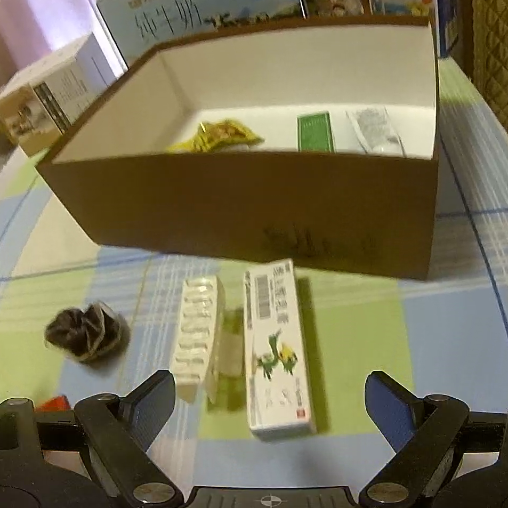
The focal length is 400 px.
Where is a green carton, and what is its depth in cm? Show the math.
Position in the image: (315, 131)
Endpoints: (297, 136), (332, 131)
Apparent size = √((332 - 297)² + (136 - 131)²) = 35 px
Actual size ≈ 3.0 cm
Depth = focal length · actual size / apparent size = 400 · 3.0 / 35 = 34.3 cm
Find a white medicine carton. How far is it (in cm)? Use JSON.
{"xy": [278, 356], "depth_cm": 25.5}
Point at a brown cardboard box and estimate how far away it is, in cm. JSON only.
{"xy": [250, 212], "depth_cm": 28.5}
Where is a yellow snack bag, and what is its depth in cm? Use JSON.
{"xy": [221, 137], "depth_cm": 43.6}
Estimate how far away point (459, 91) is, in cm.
41.9
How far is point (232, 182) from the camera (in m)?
0.262
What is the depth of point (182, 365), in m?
0.247
